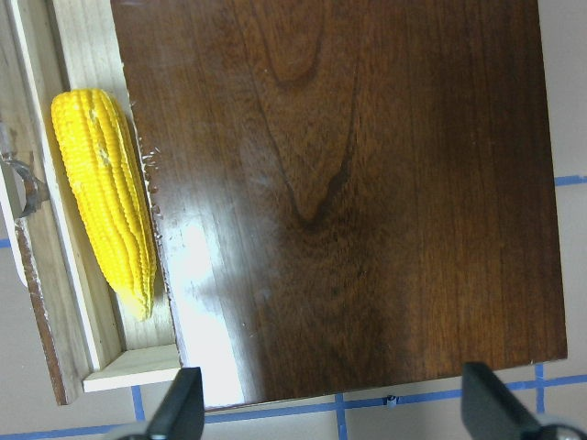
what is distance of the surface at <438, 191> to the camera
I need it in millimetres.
Roughly 271 millimetres from the viewpoint.
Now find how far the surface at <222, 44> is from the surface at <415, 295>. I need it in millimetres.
~201 millimetres
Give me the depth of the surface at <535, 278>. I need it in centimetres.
Maybe 27.7 centimetres.
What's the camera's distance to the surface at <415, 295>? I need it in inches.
Estimated at 11.0 inches.
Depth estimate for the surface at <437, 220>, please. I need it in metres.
Roughly 0.273 metres from the viewpoint.
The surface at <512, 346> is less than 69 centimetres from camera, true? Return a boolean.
True
